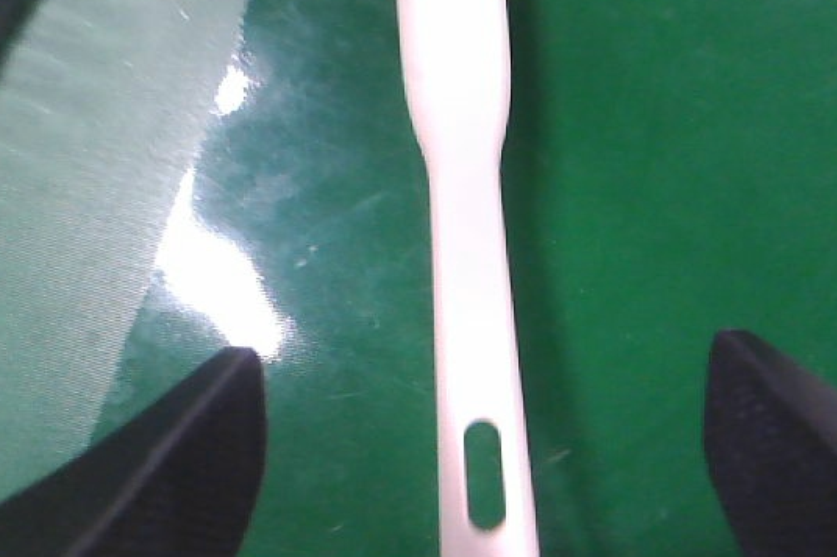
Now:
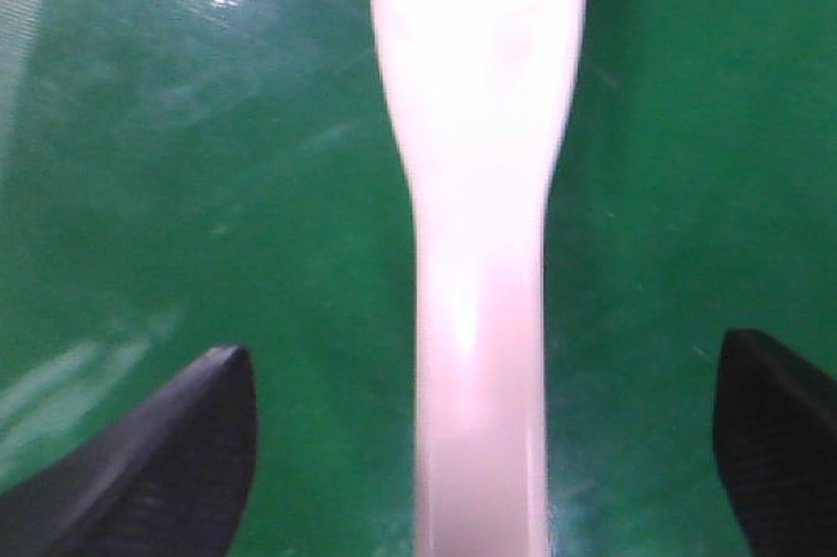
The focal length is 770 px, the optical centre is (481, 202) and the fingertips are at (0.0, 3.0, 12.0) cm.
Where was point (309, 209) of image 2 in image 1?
[359, 247]
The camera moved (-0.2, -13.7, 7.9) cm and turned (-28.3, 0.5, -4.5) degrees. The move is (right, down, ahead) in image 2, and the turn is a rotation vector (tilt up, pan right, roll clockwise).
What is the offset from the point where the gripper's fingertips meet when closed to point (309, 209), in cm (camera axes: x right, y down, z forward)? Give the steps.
Same point in image 1: (359, 247)
Lens distortion: small
With the camera's turn undone = (359, 247) rotated by (28.3, -0.5, 4.5) degrees = (352, -168)
Parallax in y = -168 - 209 = -377 px
Pixels from centre = -168 - 202 = -370 px
Depth = (focal length · move down - pixels from centre · move ahead) / parallax = (770 · (-13.7) - (-370) · 7.9) / (-377) = (-10549 - (-2923)) / (-377) = -7626 / (-377) = 20.2 cm
Right of the camera = (x - centre x) · depth / focal length = (309 - 481) · 20.2 / 770 = -4.5 cm
Down from the camera = (y - centre y) · depth / focal length = (209 - 202) · 20.2 / 770 = 0.2 cm
Offset = (right, down, depth) - fingertips = (-4.5, 0.2, 20.2) - (0.0, 3.0, 12.0) = (-4.5, -2.8, 8.2) cm
Between the fingers? no
